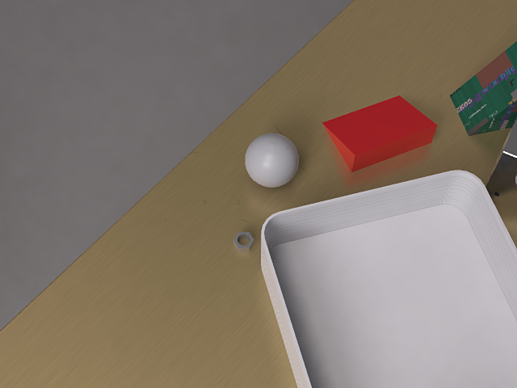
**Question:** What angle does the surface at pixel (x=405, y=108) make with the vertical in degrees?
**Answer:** 66

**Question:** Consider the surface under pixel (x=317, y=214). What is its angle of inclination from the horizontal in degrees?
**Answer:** 90

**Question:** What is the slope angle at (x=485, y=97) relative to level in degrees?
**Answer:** 52

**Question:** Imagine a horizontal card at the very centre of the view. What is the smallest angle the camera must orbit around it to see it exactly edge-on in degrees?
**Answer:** 59

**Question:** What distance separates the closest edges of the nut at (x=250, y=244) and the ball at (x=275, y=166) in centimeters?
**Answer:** 3.7

